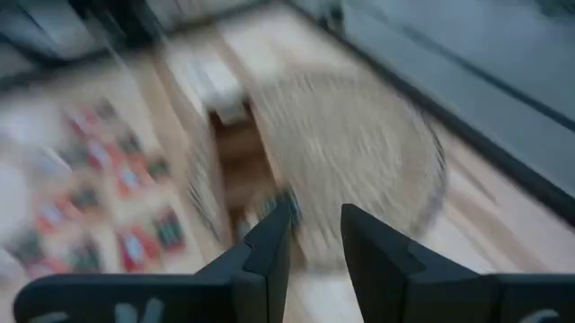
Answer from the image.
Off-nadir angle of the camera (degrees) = 38 degrees
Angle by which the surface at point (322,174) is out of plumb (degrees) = 90 degrees
